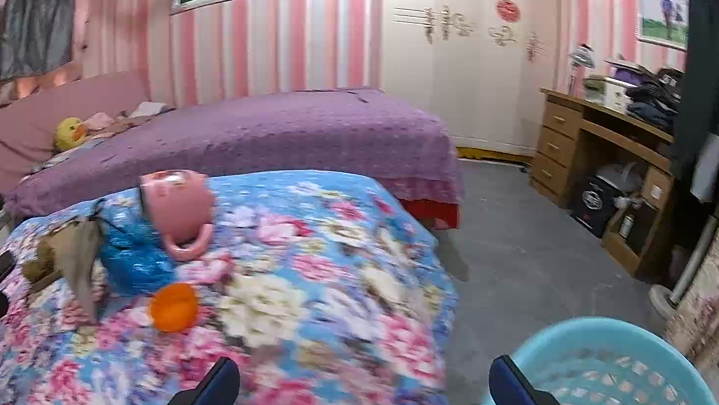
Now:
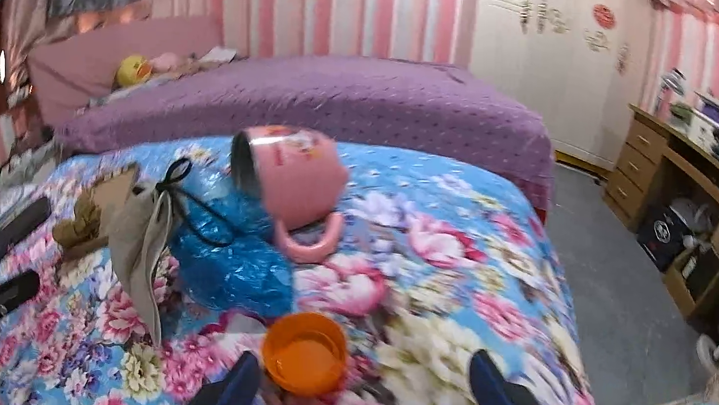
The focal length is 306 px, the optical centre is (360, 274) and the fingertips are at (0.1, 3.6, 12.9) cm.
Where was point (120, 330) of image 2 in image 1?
[71, 322]
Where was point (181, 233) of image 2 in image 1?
[103, 246]
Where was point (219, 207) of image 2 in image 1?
[126, 228]
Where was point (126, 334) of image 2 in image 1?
[75, 323]
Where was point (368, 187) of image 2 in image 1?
[237, 204]
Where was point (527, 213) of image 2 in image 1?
[375, 197]
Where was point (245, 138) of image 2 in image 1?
[143, 183]
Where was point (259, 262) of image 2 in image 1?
[150, 259]
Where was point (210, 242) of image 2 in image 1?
[119, 247]
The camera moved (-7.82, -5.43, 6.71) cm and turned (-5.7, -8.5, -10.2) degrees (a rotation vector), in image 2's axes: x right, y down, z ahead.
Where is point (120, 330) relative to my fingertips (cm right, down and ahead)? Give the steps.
Same point in image 1: (71, 322)
Lens distortion: too large to triangulate
Depth by eye ≈ 14.3 cm
Right of the camera ≈ -14.9 cm
Down from the camera ≈ 3.4 cm
From the fingertips = (right, down, depth) − fingertips = (-14.9, 3.4, 14.3) − (0.1, 3.6, 12.9) = (-15.0, -0.2, 1.4) cm
Between the fingers? no
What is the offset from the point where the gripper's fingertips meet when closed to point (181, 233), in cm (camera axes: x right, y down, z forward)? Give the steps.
Same point in image 1: (103, 246)
Lens distortion: too large to triangulate
Depth by eye ≈ 13.6 cm
Right of the camera ≈ -9.2 cm
Down from the camera ≈ -2.1 cm
From the fingertips = (right, down, depth) − fingertips = (-9.2, -2.1, 13.6) − (0.1, 3.6, 12.9) = (-9.3, -5.7, 0.7) cm
Between the fingers? no
